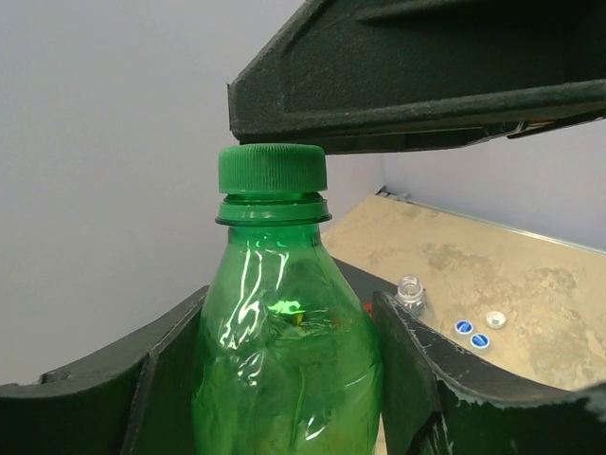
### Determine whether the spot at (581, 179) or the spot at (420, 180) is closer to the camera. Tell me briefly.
Closer: the spot at (581, 179)

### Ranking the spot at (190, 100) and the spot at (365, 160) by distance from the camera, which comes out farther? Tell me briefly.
The spot at (365, 160) is further.

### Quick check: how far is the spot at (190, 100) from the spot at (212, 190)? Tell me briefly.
Straight line: 16.2 centimeters.

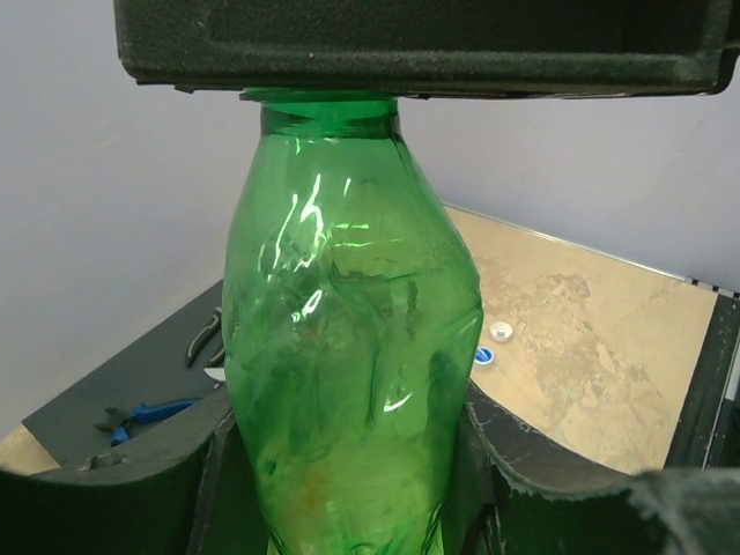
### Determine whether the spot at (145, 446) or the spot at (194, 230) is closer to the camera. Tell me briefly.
Closer: the spot at (145, 446)

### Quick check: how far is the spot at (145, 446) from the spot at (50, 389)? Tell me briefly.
Straight line: 73.2 centimeters.

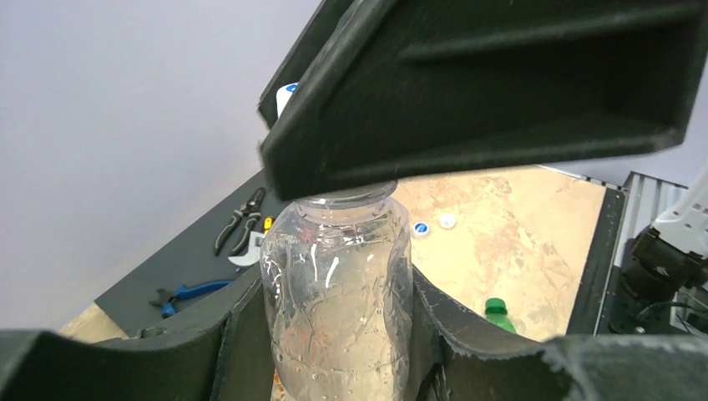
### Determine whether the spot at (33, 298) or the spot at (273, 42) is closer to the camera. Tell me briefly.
Closer: the spot at (33, 298)

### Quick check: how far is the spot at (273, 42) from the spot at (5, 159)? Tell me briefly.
Straight line: 50.5 centimeters.

